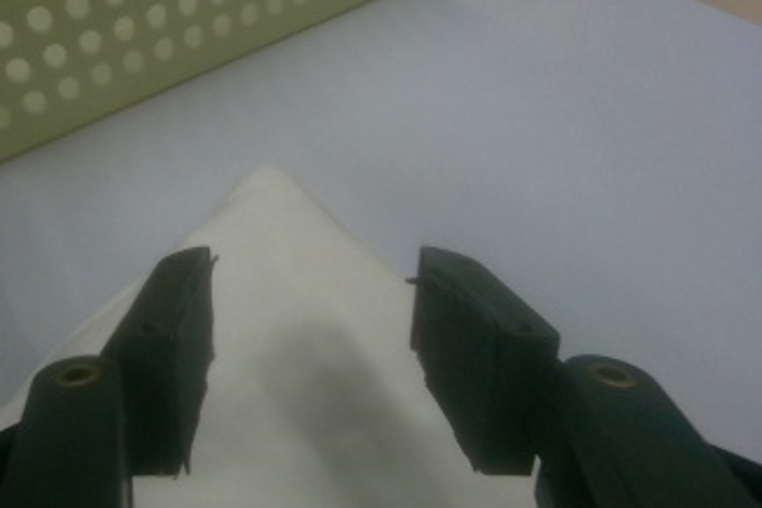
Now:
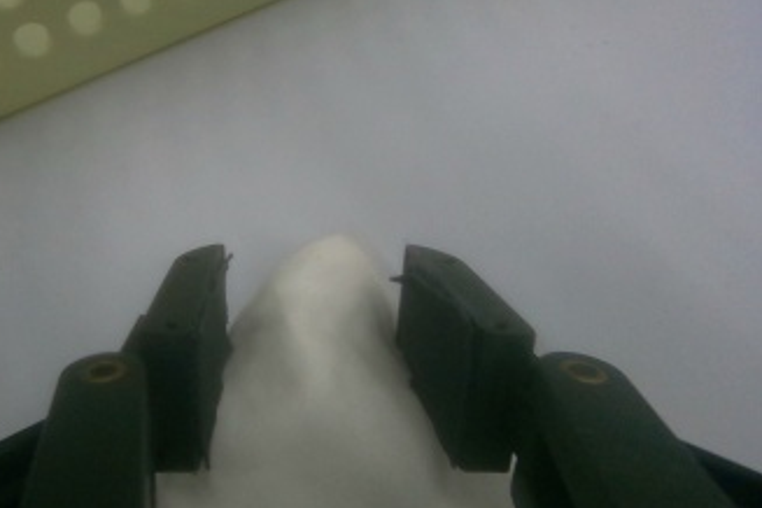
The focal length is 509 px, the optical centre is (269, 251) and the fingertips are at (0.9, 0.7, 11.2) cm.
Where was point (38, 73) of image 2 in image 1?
[71, 110]
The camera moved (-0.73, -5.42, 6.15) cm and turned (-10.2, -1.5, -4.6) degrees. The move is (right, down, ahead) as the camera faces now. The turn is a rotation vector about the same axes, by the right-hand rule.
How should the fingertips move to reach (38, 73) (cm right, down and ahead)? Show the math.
Same point in image 1: (71, 110)
Lens distortion: small
Corrected for the turn = (71, 110) rotated by (10.2, 1.5, 4.6) degrees = (89, -8)
Disparity in y = -8 - 73 = -81 px
Pixels from centre = -8 - 251 = -259 px
Depth = (focal length × move down - pixels from centre × move ahead) / disparity = (509 × (-5.42) - (-259) × 6.15) / (-81) = (-2758.78 - (-1592.85)) / (-81) = -1165.93 / (-81) = 14.4 cm
Right of the camera = (x - centre x) × depth / focal length = (38 - 269) × 14.4 / 509 = -6.5 cm
Down from the camera = (y - centre y) × depth / focal length = (73 - 251) × 14.4 / 509 = -5.0 cm
From the fingertips = (right, down, depth) - fingertips = (-6.5, -5.0, 14.4) - (0.9, 0.7, 11.2) = (-7.4, -5.7, 3.2) cm
If I closed now, would that point be between the fingertips? no
